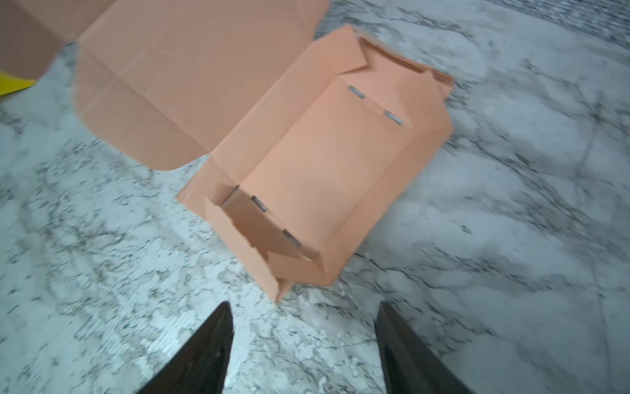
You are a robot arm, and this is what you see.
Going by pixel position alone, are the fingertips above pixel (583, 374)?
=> yes
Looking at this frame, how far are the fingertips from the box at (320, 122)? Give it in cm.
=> 16.7 centimetres
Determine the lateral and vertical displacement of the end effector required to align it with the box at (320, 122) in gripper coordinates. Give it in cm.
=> 1.1 centimetres right, 4.8 centimetres up
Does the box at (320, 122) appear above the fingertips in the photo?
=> yes
